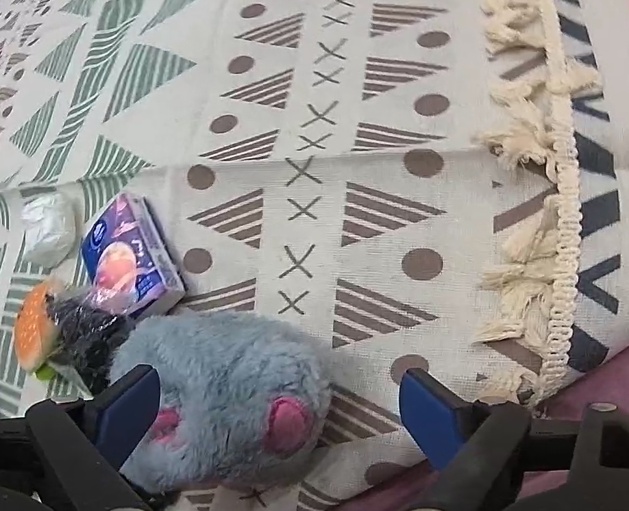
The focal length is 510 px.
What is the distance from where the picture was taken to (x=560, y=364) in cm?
16.8

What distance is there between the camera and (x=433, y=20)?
0.26 metres

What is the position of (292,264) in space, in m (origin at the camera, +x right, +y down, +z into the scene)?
(-0.010, 0.004, 0.245)

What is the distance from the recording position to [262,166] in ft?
0.85

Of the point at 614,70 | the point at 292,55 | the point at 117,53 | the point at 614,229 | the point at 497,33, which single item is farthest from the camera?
the point at 117,53

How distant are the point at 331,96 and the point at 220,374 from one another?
0.16 m

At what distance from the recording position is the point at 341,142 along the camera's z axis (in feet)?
0.83

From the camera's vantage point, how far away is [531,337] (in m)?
0.18

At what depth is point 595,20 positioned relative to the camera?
0.21m

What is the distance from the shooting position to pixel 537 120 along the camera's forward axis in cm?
19.5

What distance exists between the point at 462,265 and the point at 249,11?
22.7 cm

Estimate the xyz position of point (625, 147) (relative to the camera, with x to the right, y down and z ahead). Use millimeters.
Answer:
(127, -43, 178)

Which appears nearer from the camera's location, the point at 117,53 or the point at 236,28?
the point at 236,28

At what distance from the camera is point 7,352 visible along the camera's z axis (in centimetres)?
32.2

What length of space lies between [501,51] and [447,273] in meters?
0.12

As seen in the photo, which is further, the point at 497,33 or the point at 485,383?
the point at 497,33

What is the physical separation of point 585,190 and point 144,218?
220 millimetres

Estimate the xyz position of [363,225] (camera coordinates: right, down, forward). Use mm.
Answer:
(22, -14, 232)

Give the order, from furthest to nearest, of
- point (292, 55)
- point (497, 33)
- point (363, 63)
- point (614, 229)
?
1. point (292, 55)
2. point (363, 63)
3. point (497, 33)
4. point (614, 229)

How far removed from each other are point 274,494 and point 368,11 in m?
0.27

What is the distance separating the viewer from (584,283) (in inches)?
6.64

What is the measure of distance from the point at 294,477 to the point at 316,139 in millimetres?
165

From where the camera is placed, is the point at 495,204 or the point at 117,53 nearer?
the point at 495,204
